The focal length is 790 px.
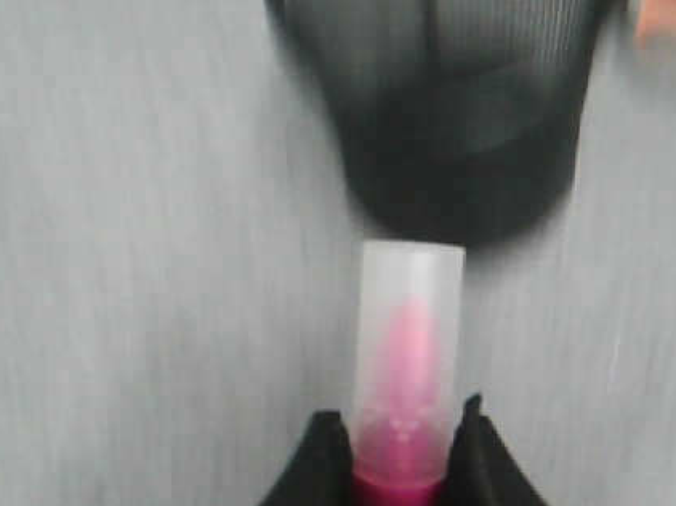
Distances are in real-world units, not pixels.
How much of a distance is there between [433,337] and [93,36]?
0.898 ft

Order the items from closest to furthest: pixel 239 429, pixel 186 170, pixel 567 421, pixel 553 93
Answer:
pixel 553 93 → pixel 567 421 → pixel 239 429 → pixel 186 170

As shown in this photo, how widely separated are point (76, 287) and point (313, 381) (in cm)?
9.6

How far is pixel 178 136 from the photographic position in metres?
0.312

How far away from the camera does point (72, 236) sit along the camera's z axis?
303mm

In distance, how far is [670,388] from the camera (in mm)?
240

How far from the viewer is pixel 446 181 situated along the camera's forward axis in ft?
0.679

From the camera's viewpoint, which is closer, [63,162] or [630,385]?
[630,385]

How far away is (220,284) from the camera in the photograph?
11.19 inches

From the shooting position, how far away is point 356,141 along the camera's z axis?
207 mm

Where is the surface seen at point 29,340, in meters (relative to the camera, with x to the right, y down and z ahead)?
(-0.108, 0.031, 0.289)

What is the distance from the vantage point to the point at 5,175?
12.59 inches

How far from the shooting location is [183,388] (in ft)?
0.892

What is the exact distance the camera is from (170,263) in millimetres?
291

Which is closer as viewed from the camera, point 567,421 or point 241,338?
point 567,421

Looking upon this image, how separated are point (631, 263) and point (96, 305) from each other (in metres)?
0.187

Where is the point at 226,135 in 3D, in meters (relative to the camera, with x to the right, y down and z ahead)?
(-0.042, -0.045, 0.308)

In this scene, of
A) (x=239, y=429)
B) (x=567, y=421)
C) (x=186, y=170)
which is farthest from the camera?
(x=186, y=170)

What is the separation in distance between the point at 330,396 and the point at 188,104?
0.132 metres

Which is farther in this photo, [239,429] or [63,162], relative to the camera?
[63,162]

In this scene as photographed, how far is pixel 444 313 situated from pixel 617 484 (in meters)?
0.150

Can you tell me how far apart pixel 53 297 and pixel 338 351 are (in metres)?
0.107

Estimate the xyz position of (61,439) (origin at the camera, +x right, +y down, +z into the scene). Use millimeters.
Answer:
(-91, 62, 273)
